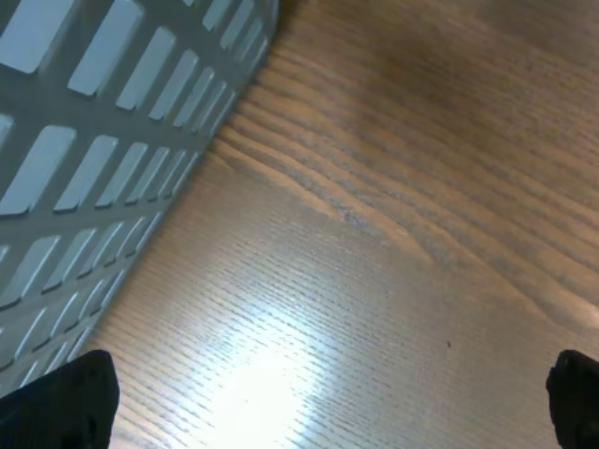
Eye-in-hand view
The gap between the jaw tips and the grey basket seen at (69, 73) is about 9.0 cm.
